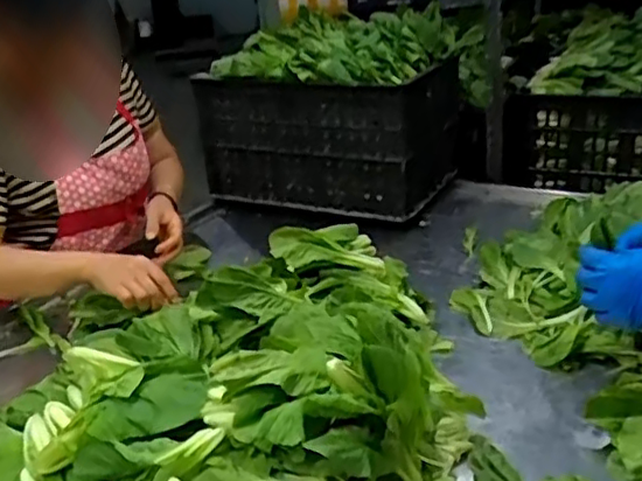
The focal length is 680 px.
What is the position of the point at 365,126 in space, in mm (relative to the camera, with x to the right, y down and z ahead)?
(78, -198, 1176)

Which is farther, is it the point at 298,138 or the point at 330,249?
the point at 298,138

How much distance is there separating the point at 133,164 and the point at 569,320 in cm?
72.2

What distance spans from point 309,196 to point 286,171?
0.068m

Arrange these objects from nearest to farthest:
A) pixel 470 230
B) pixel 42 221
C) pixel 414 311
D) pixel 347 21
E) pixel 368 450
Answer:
pixel 368 450 → pixel 414 311 → pixel 42 221 → pixel 470 230 → pixel 347 21

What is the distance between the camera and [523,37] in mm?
1910

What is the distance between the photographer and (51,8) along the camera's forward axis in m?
1.155

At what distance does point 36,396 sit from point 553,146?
1099mm

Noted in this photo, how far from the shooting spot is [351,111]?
1.187 metres

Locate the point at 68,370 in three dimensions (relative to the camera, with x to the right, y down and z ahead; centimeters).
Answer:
(-30.0, 15.4, 80.3)

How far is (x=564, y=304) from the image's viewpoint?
0.921m

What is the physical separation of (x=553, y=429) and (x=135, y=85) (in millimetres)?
906

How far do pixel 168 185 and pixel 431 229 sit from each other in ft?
1.618

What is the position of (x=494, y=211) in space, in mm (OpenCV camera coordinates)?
(335, -55, 1306)

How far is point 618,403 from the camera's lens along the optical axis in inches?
27.35

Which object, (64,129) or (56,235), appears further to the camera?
(64,129)

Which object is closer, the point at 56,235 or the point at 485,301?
the point at 485,301

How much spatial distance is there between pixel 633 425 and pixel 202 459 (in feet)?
1.420

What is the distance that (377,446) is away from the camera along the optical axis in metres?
0.559

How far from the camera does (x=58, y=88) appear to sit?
1235 millimetres

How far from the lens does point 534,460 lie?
0.699m

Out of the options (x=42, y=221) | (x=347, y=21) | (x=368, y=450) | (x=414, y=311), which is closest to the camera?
(x=368, y=450)

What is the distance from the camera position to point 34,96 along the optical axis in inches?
50.03
